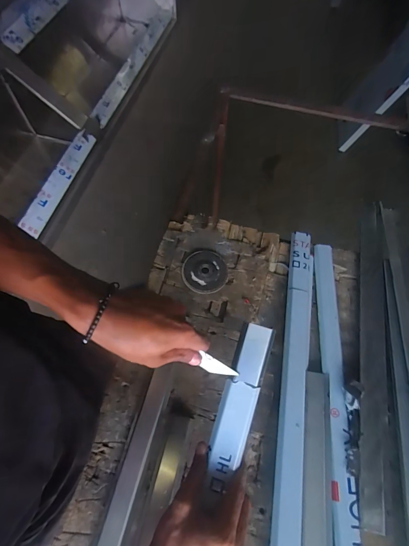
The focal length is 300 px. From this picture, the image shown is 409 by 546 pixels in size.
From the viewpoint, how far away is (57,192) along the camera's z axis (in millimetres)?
1645

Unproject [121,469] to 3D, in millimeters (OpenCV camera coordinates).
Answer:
(-129, 307, 475)

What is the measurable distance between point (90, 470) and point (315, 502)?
0.348 metres

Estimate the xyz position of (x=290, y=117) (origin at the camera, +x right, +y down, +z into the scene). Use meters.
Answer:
(0.509, -0.920, 1.797)

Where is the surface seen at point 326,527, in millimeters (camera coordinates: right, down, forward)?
(178, 371, 443)

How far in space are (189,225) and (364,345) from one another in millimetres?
429

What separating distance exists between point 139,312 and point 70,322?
0.067m

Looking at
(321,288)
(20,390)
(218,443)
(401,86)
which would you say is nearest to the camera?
(20,390)

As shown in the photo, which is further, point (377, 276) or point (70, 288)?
point (377, 276)

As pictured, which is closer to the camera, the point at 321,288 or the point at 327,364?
the point at 327,364

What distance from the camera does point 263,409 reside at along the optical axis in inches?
20.50

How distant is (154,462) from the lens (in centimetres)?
48.2

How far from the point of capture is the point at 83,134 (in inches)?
71.18

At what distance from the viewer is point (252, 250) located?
26.10 inches

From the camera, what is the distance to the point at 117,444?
0.491m

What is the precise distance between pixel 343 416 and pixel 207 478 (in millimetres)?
269

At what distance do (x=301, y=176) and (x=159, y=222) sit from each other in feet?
3.480

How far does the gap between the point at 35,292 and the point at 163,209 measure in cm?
150.8

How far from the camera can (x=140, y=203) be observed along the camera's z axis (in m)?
1.732

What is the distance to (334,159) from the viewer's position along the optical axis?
6.474 ft

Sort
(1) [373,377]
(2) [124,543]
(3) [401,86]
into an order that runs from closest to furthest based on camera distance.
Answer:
(2) [124,543] → (1) [373,377] → (3) [401,86]

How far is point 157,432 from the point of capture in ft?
1.645

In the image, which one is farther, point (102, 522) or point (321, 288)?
point (321, 288)
